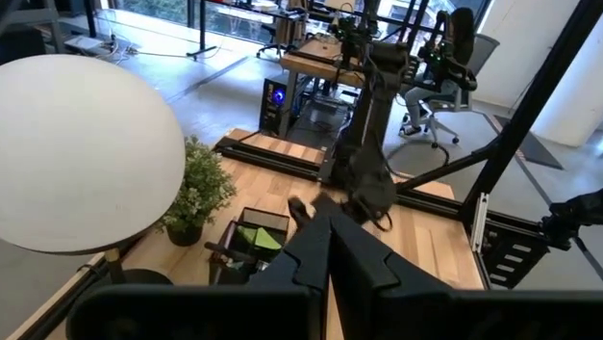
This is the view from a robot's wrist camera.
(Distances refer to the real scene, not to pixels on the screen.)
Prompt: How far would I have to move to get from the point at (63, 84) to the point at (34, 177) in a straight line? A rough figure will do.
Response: roughly 0.09m

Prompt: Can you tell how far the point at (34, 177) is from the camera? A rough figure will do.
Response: It's about 0.26m away.

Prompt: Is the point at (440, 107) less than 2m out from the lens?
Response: No

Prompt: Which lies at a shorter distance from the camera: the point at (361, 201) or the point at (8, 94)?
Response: The nearer one is the point at (8, 94).

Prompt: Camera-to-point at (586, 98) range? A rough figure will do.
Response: It's roughly 4.17m from the lens.

